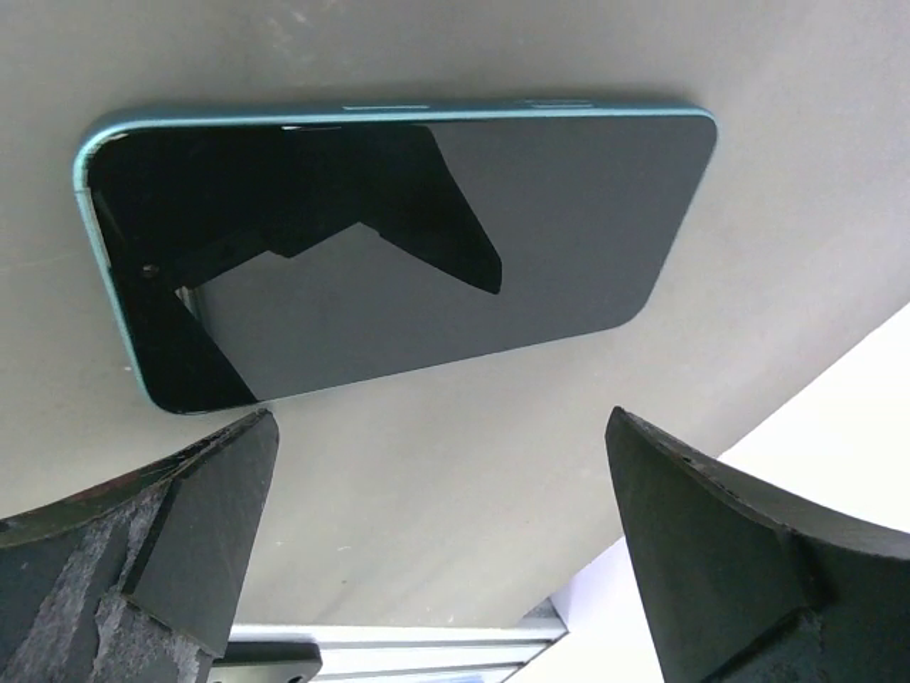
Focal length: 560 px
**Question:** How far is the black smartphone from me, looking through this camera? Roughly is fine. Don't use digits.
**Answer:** Four inches.

